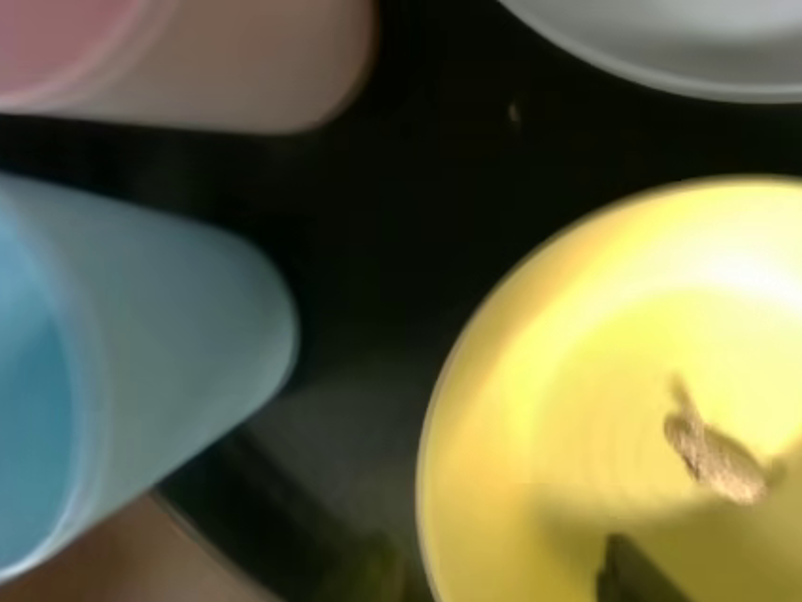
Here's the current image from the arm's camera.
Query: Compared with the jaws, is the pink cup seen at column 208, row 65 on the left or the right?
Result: left
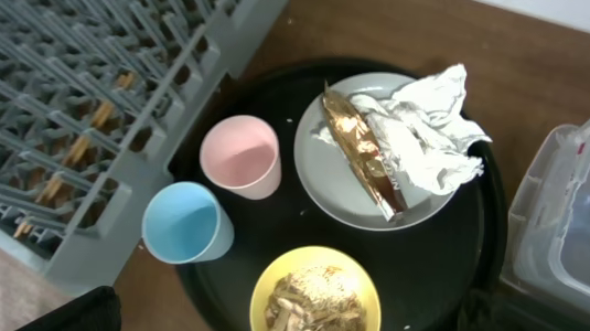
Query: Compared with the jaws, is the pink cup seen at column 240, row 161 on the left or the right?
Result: left
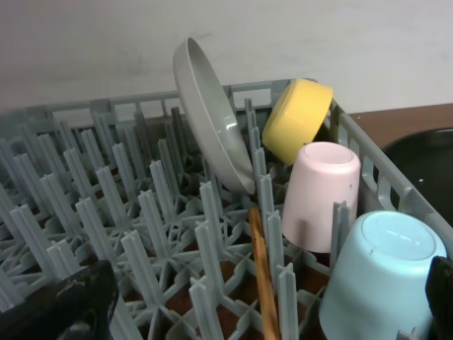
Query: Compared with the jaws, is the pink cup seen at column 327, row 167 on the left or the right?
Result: right
